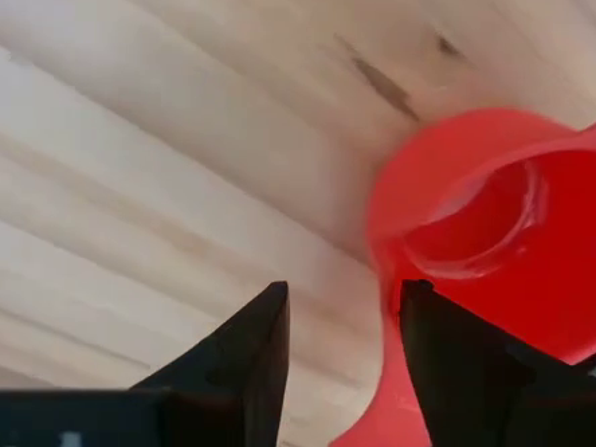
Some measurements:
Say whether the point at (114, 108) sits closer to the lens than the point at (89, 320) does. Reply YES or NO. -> YES.
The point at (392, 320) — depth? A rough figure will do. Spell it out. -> Five inches.
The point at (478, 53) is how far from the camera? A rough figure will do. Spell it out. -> Five inches.
